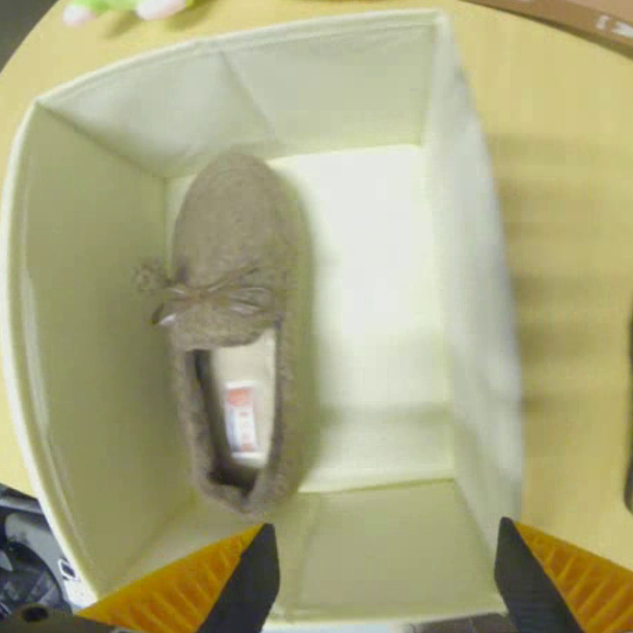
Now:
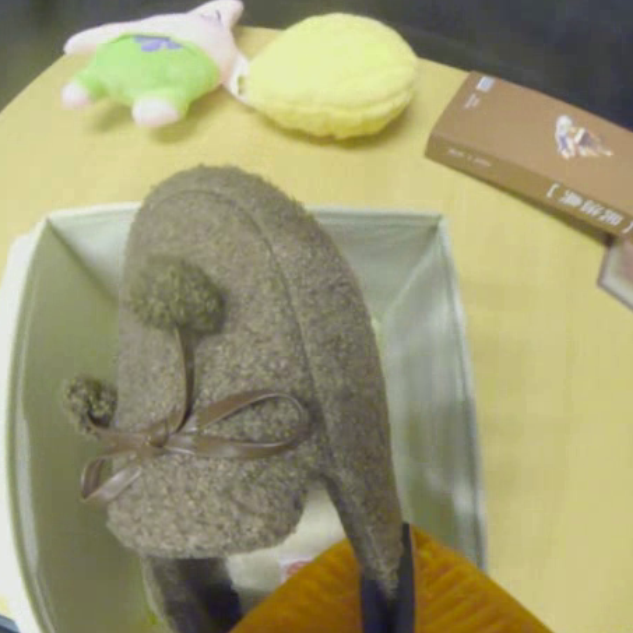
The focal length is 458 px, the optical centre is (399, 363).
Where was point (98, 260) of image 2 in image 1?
[101, 126]
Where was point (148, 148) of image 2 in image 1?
[163, 36]
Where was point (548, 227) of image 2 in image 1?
[606, 59]
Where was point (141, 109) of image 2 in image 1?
[145, 6]
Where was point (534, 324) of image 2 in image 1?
[602, 156]
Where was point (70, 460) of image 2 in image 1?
[98, 323]
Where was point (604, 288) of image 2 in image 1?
out of view
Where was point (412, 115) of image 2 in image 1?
out of view
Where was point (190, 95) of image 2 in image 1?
out of view
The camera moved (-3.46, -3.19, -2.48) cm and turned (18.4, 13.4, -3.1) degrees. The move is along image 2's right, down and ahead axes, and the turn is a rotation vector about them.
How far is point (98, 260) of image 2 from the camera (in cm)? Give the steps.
In image 1: (101, 126)
Lens distortion: too large to triangulate
Depth: about 20.0 cm
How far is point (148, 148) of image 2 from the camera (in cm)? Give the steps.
In image 1: (163, 36)
Lens distortion: too large to triangulate
Depth: about 36.1 cm
